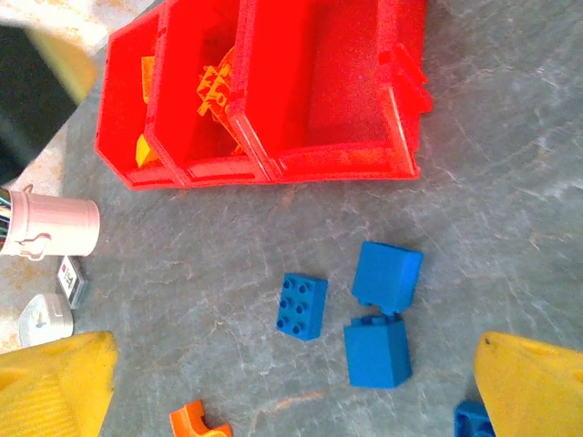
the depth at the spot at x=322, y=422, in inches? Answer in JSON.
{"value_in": 11}

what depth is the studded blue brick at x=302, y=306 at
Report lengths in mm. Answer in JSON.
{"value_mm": 276}

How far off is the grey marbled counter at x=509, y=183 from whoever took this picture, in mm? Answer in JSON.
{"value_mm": 220}

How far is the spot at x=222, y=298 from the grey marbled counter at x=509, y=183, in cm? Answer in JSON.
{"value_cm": 28}

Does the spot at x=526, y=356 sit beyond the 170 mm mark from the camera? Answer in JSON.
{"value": false}

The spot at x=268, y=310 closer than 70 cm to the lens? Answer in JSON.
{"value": true}

